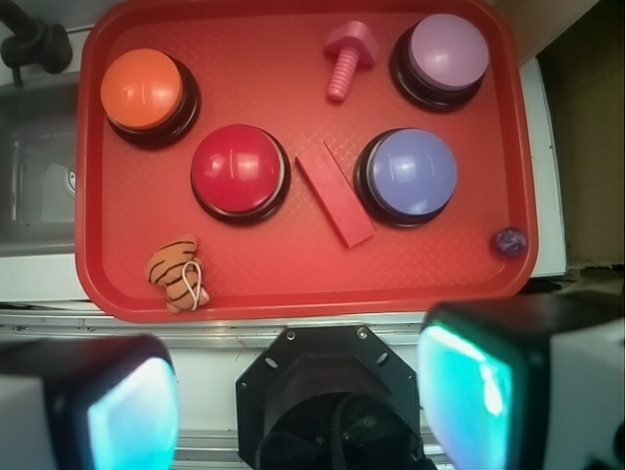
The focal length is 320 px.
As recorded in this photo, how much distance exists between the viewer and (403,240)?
0.968ft

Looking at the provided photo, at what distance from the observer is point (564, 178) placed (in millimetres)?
303

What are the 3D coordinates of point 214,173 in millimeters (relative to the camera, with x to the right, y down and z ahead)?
(-69, -55, 267)

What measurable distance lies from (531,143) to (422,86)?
0.434 ft

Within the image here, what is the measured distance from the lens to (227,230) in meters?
0.293

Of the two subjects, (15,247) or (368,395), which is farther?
(15,247)

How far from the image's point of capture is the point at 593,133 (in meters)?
0.268

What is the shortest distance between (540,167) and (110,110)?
413 mm

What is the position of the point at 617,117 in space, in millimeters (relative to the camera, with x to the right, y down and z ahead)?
(274, -104, 240)

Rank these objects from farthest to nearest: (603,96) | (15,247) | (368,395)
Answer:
(15,247) > (603,96) > (368,395)

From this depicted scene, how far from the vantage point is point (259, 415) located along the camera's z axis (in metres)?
0.269

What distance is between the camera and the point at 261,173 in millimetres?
268

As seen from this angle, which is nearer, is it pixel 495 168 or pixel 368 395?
pixel 368 395

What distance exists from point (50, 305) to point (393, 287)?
1.077 ft

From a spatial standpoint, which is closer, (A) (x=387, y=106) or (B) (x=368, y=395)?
(B) (x=368, y=395)

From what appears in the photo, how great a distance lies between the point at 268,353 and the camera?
0.277 meters

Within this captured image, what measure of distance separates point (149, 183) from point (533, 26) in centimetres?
37.8

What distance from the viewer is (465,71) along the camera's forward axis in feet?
0.877

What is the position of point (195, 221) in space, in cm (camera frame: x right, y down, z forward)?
(-9.3, -1.6, 29.4)

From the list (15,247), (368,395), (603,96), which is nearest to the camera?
(368,395)

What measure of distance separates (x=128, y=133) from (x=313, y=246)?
7.78 inches

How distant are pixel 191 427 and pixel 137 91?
0.304 m

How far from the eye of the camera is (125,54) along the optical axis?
0.901 feet
